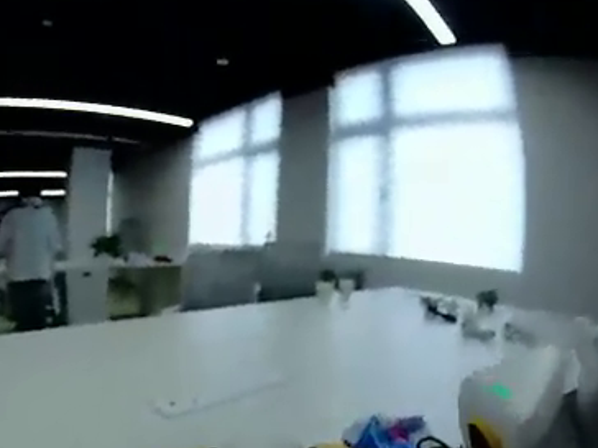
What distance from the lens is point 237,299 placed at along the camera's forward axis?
7.890 feet

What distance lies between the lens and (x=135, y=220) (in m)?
5.697

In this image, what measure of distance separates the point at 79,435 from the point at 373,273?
2704 millimetres

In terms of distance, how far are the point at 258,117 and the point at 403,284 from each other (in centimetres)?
247.3

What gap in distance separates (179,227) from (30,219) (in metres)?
2.852

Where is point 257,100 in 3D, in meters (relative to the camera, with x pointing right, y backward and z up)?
(-0.450, -3.971, 1.484)

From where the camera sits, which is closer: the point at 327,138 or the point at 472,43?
the point at 472,43

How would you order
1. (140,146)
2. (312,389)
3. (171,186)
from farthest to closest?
1. (140,146)
2. (171,186)
3. (312,389)

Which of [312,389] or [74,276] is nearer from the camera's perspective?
[312,389]

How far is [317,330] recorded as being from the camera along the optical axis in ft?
3.147

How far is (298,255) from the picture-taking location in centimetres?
289.4

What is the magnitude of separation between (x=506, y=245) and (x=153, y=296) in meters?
3.694

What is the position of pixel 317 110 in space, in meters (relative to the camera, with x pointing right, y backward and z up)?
(0.210, -3.384, 1.143)

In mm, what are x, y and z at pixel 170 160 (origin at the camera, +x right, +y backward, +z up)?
(-1962, -5160, 1066)

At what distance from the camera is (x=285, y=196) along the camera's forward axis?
3.579m

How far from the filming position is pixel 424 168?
8.675 ft

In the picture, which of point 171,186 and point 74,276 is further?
point 171,186

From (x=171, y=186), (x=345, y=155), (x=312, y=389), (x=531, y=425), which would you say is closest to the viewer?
(x=531, y=425)

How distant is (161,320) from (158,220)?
4.677m

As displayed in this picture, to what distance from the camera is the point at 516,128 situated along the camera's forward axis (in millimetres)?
2148

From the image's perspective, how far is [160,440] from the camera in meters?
0.343

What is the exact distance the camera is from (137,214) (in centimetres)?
571.6

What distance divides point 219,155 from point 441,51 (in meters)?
2.924
